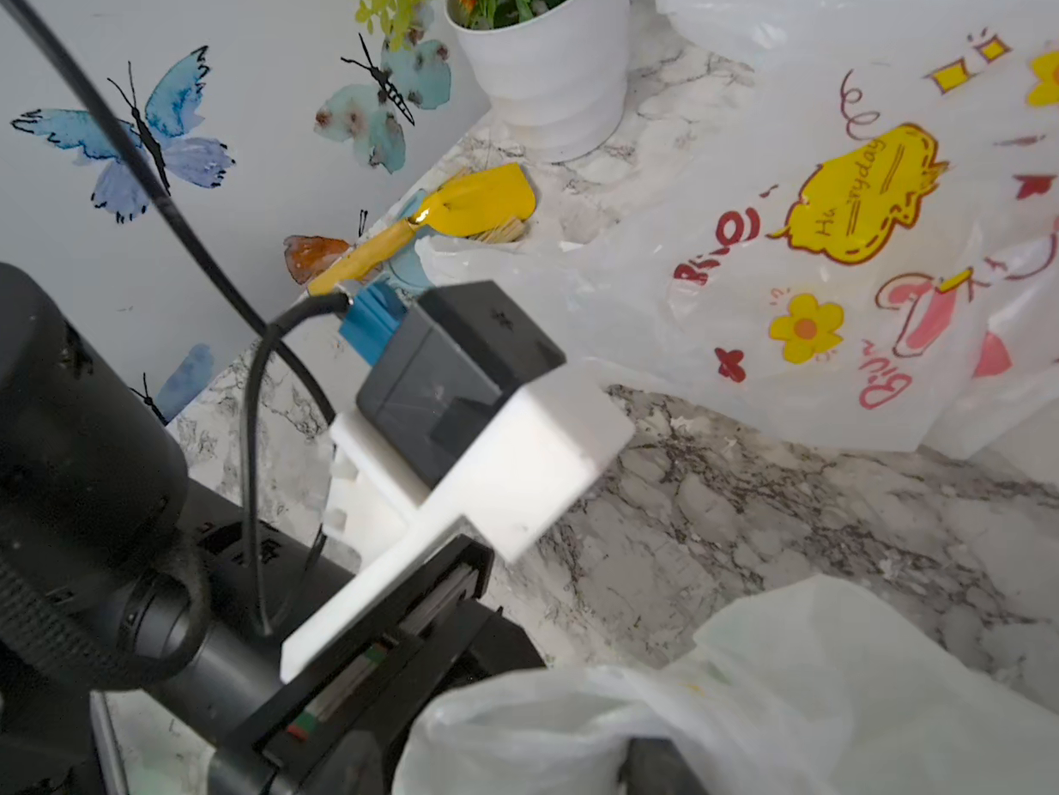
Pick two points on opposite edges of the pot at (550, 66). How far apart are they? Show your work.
Real size ≈ 10.7 cm
Edge pixels: (481, 87), (627, 26)
Size in the image = sqrt((627 - 481)^2 + (87 - 26)^2) = 158 px
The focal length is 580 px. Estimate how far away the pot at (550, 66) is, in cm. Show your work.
Depth = focal length * real size / size in the image = 580 * 10.7 / 158 = 39.3 cm
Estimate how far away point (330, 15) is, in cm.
47.3
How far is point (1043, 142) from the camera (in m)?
0.267
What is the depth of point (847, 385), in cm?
25.8
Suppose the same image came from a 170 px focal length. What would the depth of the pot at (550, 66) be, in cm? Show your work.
Depth = focal length * real size / size in the image = 170 * 10.7 / 158 = 11.5 cm
